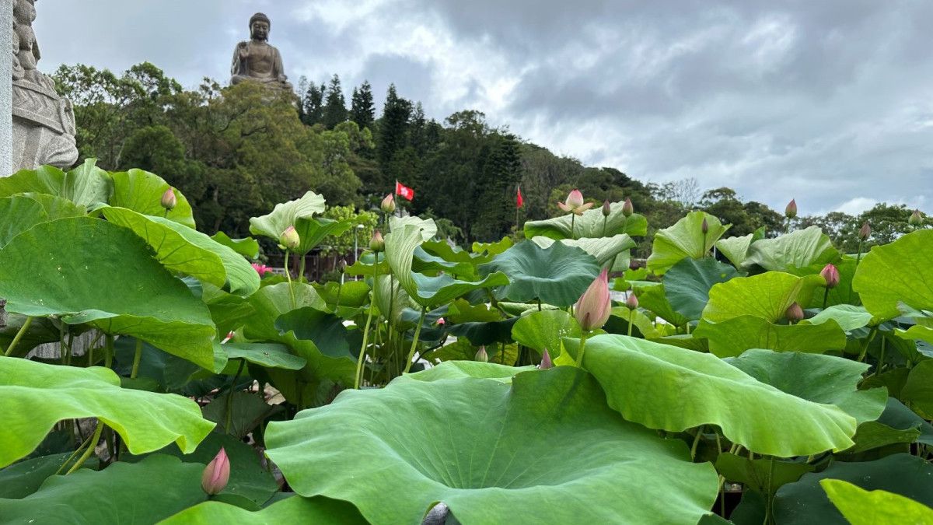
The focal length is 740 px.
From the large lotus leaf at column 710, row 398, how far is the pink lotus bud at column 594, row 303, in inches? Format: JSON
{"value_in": 8.9}
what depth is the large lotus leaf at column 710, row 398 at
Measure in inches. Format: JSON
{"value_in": 41.2}
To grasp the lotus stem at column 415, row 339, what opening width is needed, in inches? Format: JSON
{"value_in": 0.5}
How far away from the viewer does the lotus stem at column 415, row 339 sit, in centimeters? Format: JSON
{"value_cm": 177.3}
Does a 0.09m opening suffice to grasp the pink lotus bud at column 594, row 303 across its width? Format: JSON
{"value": true}
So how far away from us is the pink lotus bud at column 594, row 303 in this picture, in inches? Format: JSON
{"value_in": 45.9}
